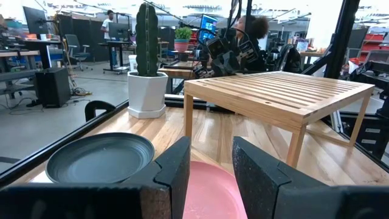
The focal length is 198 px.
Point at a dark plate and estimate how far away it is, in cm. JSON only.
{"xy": [100, 159], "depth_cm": 42.8}
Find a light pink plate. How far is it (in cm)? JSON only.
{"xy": [209, 191], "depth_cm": 35.0}
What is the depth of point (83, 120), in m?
2.80
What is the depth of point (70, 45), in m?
4.81
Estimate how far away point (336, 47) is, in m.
0.65
